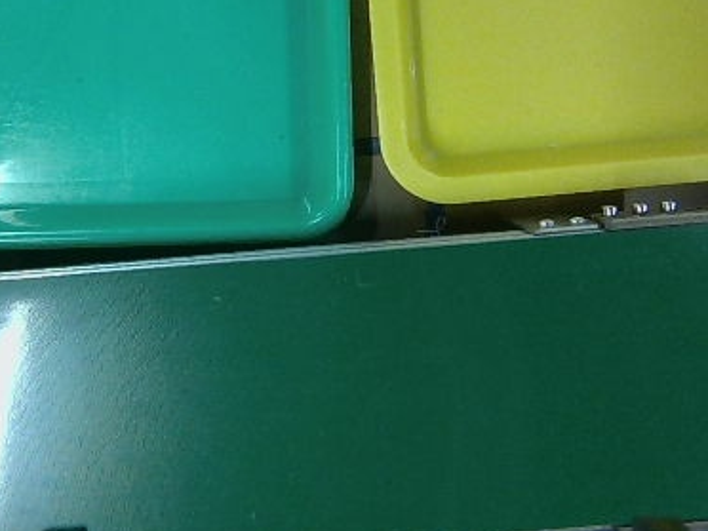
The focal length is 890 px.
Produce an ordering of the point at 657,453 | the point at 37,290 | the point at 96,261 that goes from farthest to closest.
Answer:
the point at 96,261
the point at 657,453
the point at 37,290

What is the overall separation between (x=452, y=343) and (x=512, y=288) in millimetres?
40

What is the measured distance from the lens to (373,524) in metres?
0.454

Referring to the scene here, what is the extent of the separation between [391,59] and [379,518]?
23.4 cm

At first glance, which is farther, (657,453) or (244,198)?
(244,198)

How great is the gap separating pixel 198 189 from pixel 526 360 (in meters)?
0.197

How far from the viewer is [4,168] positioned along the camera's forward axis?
480 millimetres

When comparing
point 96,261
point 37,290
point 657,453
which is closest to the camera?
point 37,290

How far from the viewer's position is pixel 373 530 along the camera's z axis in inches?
17.89

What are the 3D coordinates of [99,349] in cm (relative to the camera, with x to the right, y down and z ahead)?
(-12.6, 4.1, 43.2)

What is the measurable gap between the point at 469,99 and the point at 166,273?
191 millimetres

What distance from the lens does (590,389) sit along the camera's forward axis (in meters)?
0.447

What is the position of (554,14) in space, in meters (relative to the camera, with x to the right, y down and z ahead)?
(0.108, -0.136, 0.482)

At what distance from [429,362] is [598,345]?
0.083 meters

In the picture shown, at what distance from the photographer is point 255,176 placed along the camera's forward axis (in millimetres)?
489

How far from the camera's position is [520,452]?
17.75 inches

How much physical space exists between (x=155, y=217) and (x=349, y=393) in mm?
144

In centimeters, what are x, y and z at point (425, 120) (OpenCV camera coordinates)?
(3.9, -7.9, 48.6)

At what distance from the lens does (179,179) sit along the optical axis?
19.18 inches

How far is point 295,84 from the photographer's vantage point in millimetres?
481

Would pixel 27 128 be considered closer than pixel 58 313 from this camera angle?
No

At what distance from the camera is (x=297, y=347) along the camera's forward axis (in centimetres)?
43.6

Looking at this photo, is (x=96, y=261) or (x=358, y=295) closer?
(x=358, y=295)
